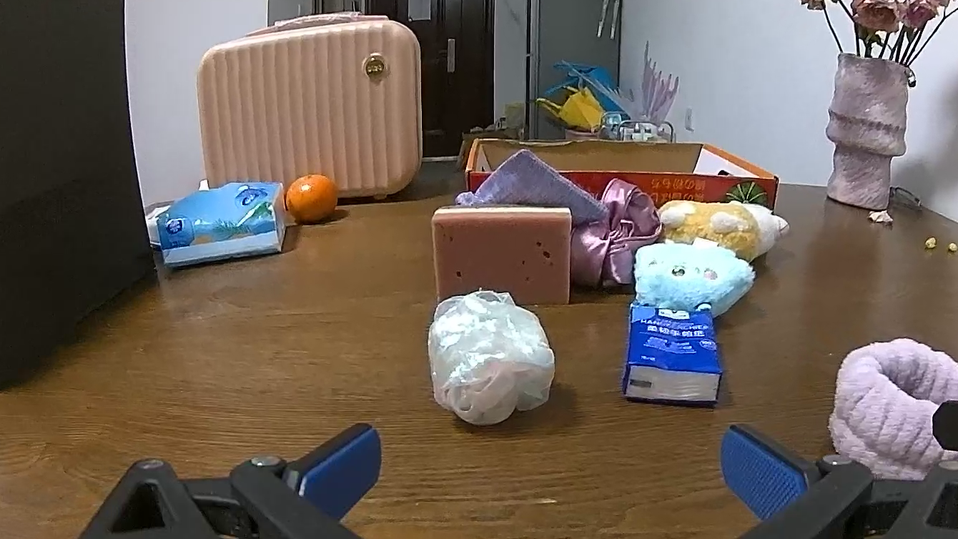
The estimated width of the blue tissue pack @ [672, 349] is 5.2 cm.
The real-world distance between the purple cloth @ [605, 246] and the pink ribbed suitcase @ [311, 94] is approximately 44.7 cm.
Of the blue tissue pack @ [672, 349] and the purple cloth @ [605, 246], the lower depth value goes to the blue tissue pack.
